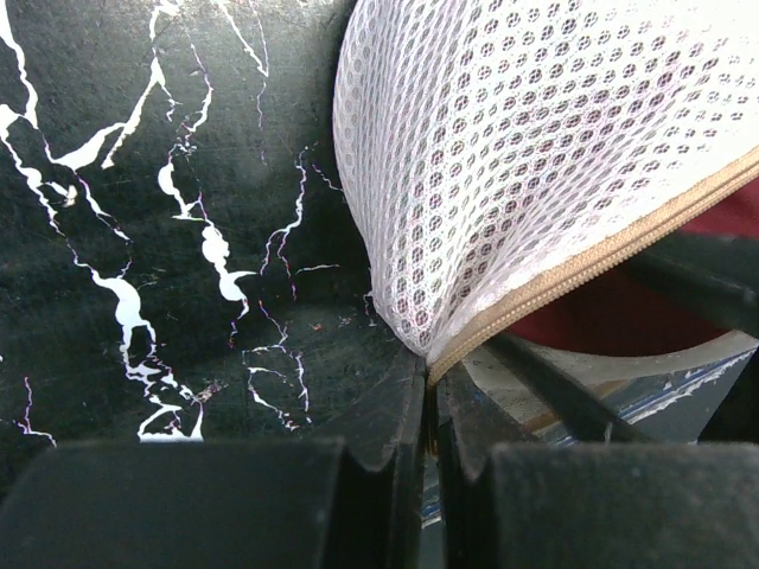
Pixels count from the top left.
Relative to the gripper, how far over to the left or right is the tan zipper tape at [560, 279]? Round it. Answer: right by 0.03 m
